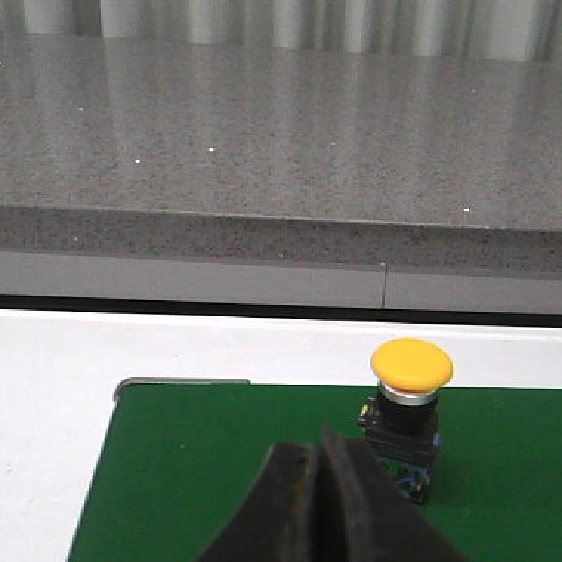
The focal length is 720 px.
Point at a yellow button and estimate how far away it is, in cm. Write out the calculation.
Position in the image: (407, 363)
Edge pixels: (371, 365), (451, 365)
Apparent span = 451 − 371 = 80 px
Actual span ≈ 3.6 cm
Distance = focal length × actual span ÷ apparent span = 720 × 3.6 ÷ 80 = 32.4 cm
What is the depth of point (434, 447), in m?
0.347
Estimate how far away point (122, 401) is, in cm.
41.8
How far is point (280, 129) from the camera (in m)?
0.776
